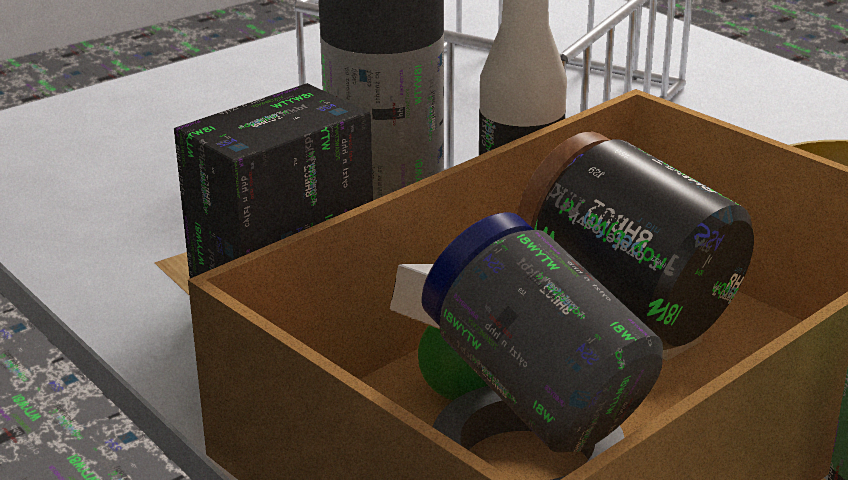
### Tell me which of the point at 299,69 and the point at 682,289 sits nearer to the lens. Format: JSON
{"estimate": "point at 682,289"}

### Estimate the distance from the camera to the jar at 541,331. Measure in mm. Format: JSON
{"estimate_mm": 639}

### Depth check: which is nearer the camera, the point at 519,209 or the point at 640,383? Format: JSON
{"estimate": "point at 640,383"}

### distance the point at 682,289 and the jar at 541,331
Measure in mm. Format: JSON
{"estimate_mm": 112}

### What's the distance to the point at 702,373 from the camera position, in mm? Format: JSON
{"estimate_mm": 869}

### What depth would a depth sensor at the camera report for the point at 348,181, in mm? Format: JSON
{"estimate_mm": 826}

